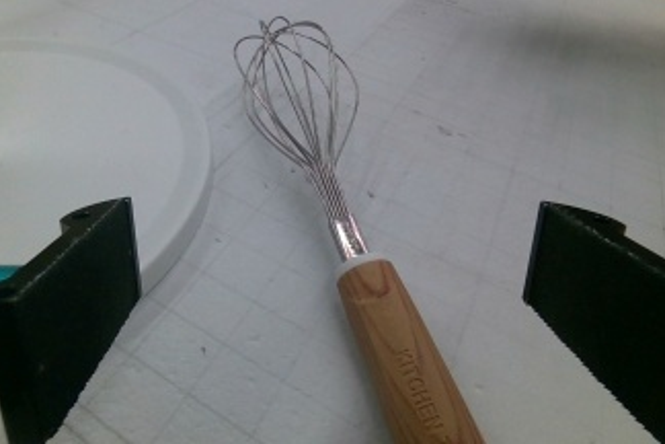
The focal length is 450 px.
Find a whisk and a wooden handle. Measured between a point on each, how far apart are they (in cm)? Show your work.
Whisk: pixel (300, 81), depth ≈ 27.9 cm
Wooden handle: pixel (427, 416), depth ≈ 12.7 cm
Offset across the image ≈ 13.9 cm
Depth offset = 27.9 - 12.7 = 15.2 cm
Distance = √(offset across the image² + depth offset²) = √(13.9² + 15.2²) = 20.6 cm
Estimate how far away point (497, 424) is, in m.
0.142
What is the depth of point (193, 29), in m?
0.315
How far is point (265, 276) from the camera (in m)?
0.174
